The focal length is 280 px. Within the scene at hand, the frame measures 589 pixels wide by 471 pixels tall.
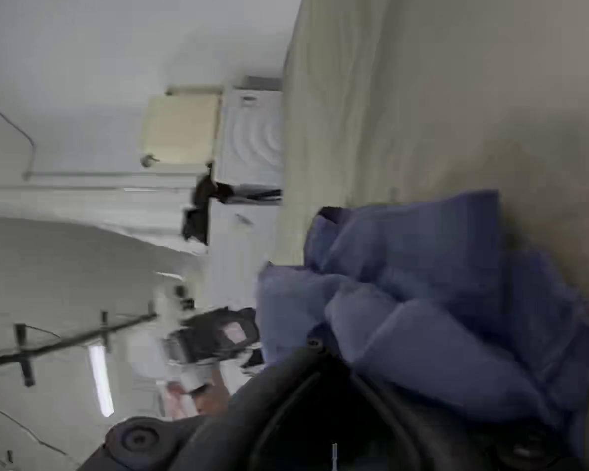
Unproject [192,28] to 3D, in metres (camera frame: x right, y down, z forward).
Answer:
(-0.524, -0.937, 1.041)

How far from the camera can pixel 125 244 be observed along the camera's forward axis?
3.359 meters

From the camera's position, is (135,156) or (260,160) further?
(135,156)

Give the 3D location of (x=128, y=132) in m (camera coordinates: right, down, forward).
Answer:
(-1.370, -0.776, 1.954)

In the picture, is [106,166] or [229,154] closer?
[229,154]

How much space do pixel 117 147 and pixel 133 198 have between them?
47.6cm

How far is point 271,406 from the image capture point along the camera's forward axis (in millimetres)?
66

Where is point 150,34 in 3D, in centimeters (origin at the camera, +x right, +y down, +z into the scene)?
(-74.9, -93.0, 103.7)

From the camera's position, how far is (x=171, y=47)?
3.787ft

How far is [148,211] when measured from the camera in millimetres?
2405

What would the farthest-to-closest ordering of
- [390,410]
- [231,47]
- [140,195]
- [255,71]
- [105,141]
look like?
[140,195], [105,141], [255,71], [231,47], [390,410]

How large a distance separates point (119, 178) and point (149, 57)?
4.879 feet

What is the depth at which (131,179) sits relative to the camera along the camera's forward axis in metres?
2.290

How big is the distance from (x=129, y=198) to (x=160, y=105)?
3.799ft

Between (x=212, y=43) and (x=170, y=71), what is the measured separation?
1.161ft

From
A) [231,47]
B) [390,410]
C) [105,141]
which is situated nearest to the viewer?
[390,410]

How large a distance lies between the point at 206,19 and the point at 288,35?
1.298 ft

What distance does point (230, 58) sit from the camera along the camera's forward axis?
1277 mm

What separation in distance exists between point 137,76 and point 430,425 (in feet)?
6.123

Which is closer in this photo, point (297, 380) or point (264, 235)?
point (297, 380)

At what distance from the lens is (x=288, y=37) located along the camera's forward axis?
1.118 m

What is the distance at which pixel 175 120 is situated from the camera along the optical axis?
1520 millimetres

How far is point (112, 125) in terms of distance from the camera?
1.811 meters
